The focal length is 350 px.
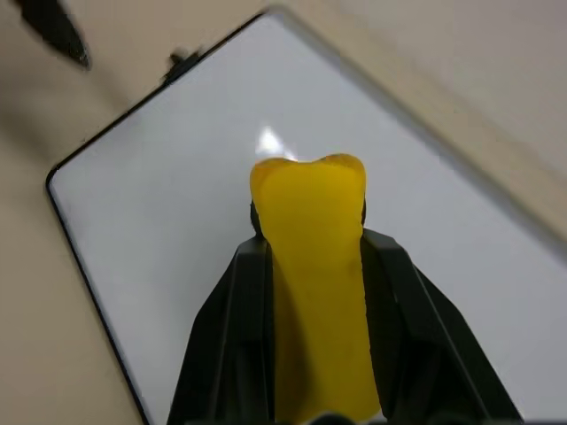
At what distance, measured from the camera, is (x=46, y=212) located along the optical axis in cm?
22.0

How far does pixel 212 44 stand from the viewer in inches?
8.92

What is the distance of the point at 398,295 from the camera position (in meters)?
0.069

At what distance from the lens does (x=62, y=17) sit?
7.26 inches

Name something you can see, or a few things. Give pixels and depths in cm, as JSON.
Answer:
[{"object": "eraser", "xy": [314, 266], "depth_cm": 9.0}]

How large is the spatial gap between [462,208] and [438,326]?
11.3cm

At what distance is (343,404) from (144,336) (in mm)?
132

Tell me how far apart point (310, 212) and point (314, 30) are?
16.5 cm

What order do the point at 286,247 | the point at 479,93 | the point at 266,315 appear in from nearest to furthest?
the point at 266,315, the point at 286,247, the point at 479,93

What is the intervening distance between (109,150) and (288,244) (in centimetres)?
18.0

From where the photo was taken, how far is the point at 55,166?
23.0 centimetres

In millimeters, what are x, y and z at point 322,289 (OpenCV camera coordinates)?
(11, 20, 89)

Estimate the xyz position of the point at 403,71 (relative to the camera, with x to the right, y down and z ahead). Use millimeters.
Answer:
(70, -80, 196)

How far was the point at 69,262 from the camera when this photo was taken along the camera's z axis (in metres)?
0.206

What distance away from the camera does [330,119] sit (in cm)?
19.1

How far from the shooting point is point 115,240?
0.204m

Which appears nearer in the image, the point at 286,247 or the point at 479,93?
the point at 286,247

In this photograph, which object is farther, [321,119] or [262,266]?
[321,119]
